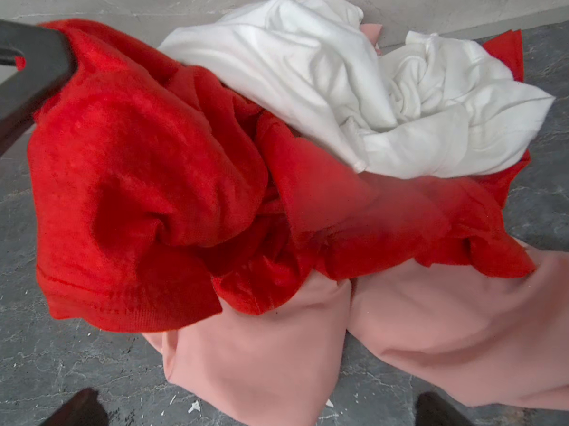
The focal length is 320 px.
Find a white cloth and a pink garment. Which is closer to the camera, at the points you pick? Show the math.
White cloth: at (450, 108), depth ≈ 24.7 cm
Pink garment: at (564, 338), depth ≈ 17.6 cm
Compare the depths: 17.6 < 24.7
Answer: pink garment
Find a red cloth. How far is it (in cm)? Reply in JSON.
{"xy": [191, 205], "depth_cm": 12.7}
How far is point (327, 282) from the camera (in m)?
0.223
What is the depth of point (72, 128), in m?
0.109
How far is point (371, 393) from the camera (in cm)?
23.6
